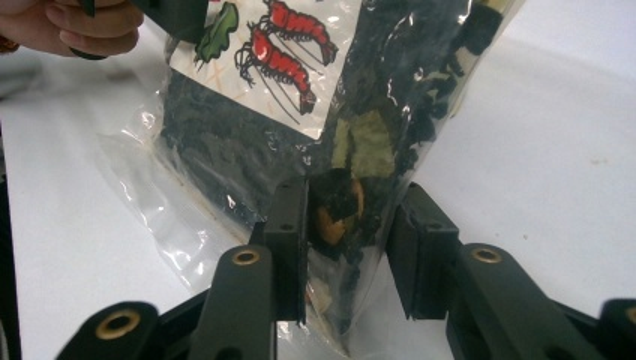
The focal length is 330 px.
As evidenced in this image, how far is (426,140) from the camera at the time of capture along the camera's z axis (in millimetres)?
78

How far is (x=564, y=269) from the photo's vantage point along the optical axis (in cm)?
12.8

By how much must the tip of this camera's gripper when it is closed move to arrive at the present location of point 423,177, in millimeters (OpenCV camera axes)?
(45, -8, 52)

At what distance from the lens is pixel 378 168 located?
8.1 cm

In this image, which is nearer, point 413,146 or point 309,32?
point 413,146

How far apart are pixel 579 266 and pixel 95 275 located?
203 mm

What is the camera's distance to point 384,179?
0.263ft

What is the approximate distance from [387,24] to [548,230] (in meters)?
0.117

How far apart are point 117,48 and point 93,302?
0.167 m

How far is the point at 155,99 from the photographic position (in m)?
0.230

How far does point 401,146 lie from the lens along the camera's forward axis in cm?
7.8

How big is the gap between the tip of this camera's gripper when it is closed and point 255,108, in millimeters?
44

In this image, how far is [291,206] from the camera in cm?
8.1

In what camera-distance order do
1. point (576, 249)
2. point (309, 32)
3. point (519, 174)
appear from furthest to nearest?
point (519, 174)
point (576, 249)
point (309, 32)

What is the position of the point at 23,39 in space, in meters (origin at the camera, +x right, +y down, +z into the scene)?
(-0.192, -0.091, 0.212)

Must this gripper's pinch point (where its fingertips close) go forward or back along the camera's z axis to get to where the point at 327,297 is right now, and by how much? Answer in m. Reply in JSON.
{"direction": "back", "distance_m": 0.021}

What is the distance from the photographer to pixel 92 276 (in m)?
0.142

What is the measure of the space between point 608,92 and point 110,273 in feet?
0.948

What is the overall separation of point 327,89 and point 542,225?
0.115 metres

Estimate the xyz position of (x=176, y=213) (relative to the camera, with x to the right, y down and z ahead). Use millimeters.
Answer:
(-67, 16, 155)

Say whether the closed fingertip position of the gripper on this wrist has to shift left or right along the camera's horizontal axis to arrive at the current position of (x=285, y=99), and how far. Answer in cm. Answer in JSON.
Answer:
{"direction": "left", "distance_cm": 1.9}

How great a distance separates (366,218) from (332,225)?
0.036 ft

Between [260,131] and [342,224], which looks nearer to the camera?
[342,224]

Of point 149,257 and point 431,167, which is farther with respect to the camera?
point 431,167

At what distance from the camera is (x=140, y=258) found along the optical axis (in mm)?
146

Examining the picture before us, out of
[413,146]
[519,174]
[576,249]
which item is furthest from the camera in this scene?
[519,174]

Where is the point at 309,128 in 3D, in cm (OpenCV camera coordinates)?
(-0.2, -1.6, 9.9)
